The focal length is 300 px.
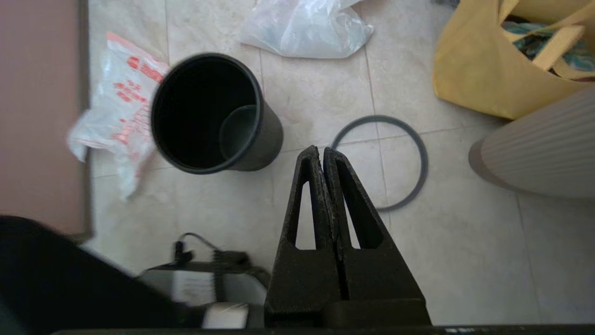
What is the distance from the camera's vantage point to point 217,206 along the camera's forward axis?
0.869 metres

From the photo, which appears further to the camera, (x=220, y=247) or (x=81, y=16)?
(x=81, y=16)

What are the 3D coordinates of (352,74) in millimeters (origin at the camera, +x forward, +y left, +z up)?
(821, -149, 256)

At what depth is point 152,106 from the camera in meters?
0.641

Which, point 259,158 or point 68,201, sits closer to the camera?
point 259,158

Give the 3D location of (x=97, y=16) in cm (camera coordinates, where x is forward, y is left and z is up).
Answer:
(103.0, 70.1, 52.9)

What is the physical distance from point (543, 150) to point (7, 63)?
121.8cm

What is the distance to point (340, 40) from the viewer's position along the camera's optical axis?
760 mm

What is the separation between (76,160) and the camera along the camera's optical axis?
0.922m

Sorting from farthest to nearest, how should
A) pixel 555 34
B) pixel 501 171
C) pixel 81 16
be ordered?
pixel 81 16, pixel 501 171, pixel 555 34

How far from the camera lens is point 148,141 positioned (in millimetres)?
892

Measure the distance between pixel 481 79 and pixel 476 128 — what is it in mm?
168

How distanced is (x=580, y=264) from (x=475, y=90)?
46.8 cm

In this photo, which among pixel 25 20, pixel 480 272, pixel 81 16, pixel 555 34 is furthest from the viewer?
pixel 81 16

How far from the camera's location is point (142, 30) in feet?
3.206

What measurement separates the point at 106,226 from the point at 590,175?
1.168 metres

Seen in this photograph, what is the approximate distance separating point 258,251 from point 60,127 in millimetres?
705

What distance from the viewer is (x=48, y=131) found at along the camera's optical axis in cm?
85.4

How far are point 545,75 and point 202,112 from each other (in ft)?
2.345

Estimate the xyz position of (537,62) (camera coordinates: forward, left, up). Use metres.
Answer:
(0.443, -0.361, 0.159)

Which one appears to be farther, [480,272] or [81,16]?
[81,16]

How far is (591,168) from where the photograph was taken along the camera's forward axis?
1.310ft

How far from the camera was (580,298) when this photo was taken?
26.13 inches
